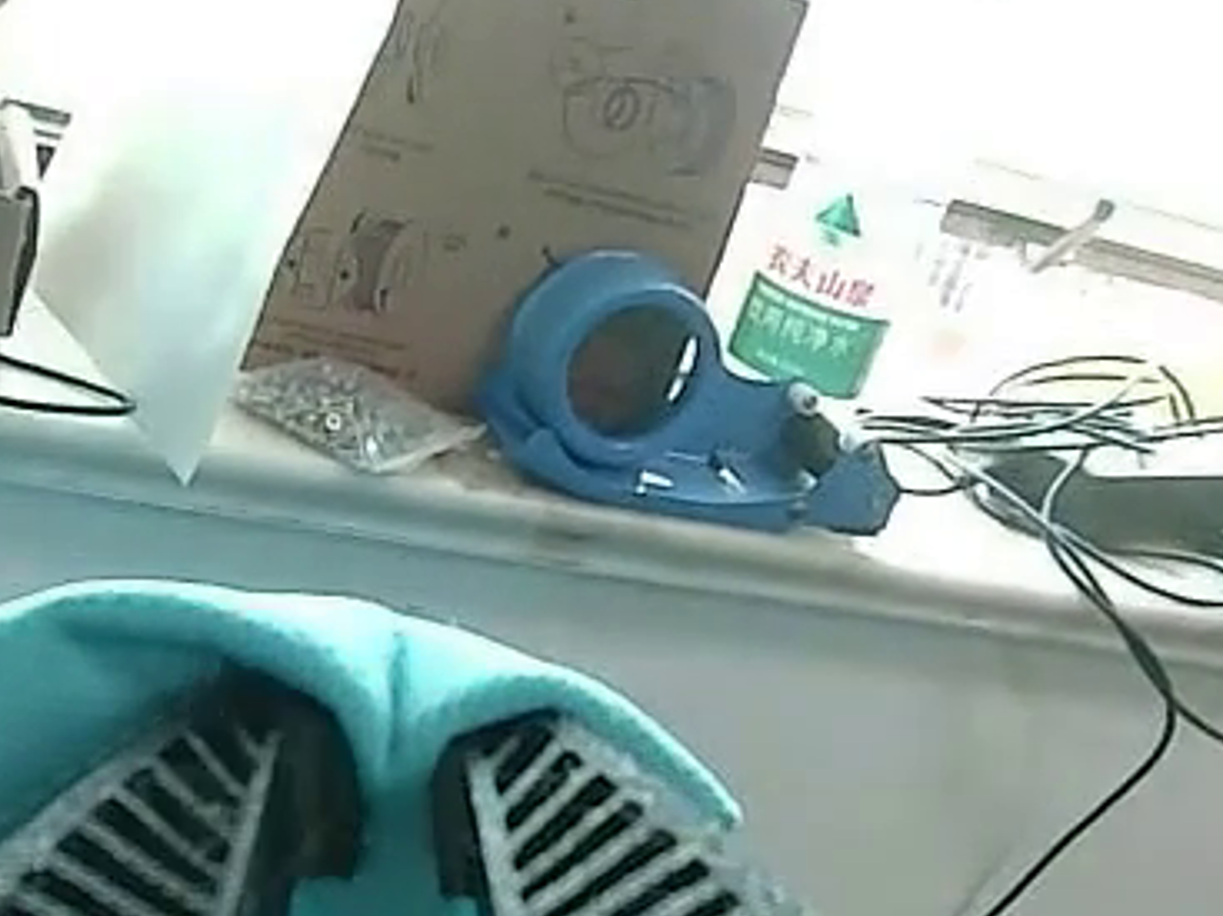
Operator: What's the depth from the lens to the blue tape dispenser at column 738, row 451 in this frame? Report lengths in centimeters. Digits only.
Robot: 53
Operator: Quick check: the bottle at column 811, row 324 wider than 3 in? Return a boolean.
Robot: False
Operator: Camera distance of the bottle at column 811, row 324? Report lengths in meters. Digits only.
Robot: 0.55
